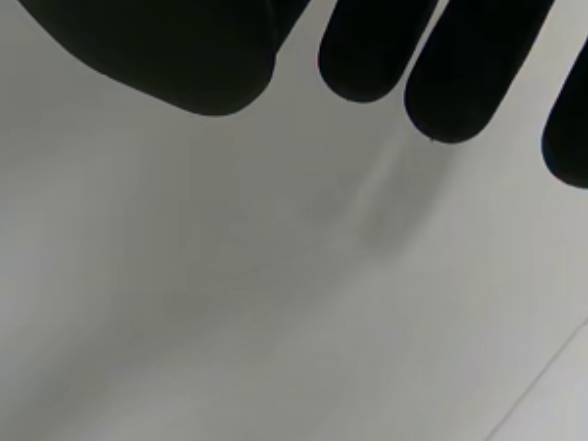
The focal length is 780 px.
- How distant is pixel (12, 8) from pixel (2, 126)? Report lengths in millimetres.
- That's roughly 25 mm.
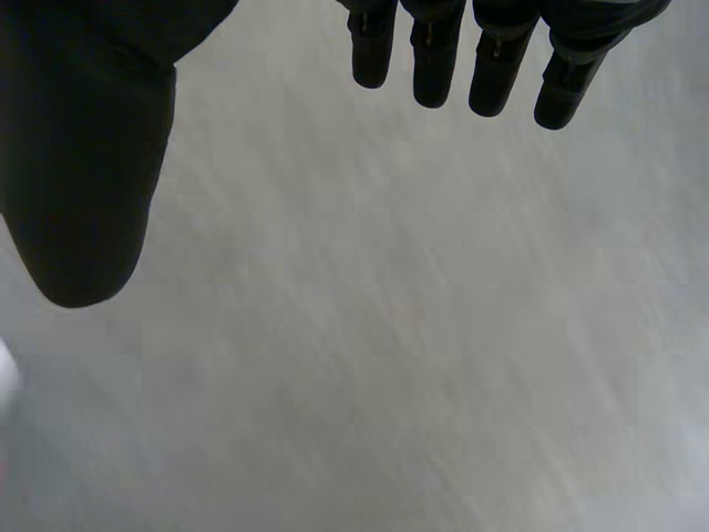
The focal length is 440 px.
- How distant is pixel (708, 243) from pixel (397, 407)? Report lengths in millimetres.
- That's roughly 809 mm.
